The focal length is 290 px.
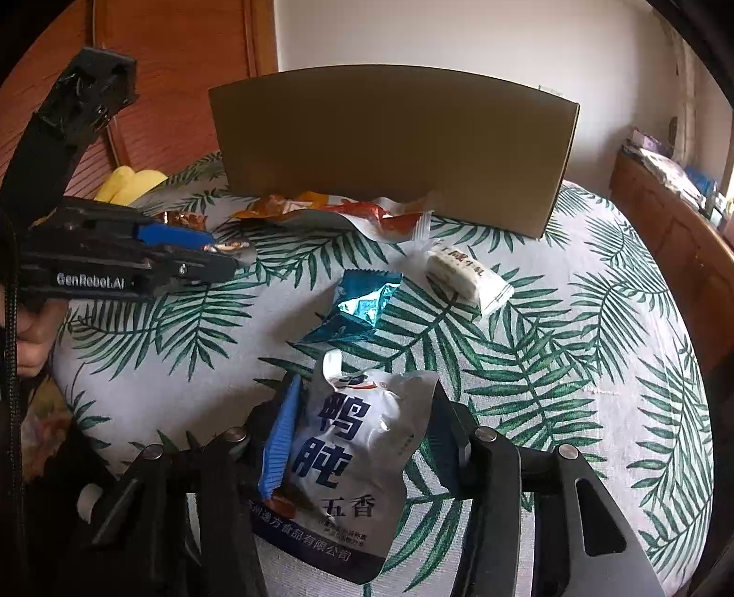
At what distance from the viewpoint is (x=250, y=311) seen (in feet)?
0.522

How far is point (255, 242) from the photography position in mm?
209

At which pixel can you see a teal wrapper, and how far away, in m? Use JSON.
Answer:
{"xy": [362, 305], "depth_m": 0.138}

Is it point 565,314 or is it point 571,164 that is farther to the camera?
point 571,164

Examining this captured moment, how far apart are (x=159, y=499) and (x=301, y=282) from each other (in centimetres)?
14.5

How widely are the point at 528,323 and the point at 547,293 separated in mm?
38

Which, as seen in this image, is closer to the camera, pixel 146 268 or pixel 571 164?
pixel 146 268

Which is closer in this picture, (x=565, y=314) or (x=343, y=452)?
(x=343, y=452)

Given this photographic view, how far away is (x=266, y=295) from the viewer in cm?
16.8

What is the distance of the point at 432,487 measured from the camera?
93mm

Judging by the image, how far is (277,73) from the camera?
166 millimetres

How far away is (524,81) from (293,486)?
7.028 ft

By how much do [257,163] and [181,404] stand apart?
215 millimetres

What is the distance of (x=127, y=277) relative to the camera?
3.49 inches

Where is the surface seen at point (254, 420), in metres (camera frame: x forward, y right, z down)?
(0.081, -0.035, 0.038)

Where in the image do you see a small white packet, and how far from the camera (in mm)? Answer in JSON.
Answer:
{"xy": [468, 276], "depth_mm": 158}

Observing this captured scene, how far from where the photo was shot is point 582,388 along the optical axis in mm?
119

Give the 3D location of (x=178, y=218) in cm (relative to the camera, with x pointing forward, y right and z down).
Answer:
(21.2, -16.8, -7.2)

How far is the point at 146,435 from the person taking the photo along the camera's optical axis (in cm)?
9.9
